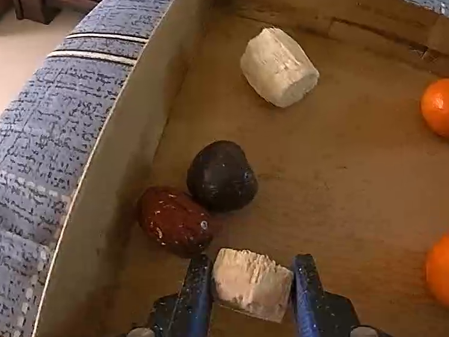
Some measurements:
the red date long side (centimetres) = 2.8
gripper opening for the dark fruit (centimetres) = 2.4
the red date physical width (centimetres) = 2.0
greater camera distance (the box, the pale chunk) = box
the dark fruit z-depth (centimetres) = 12.9
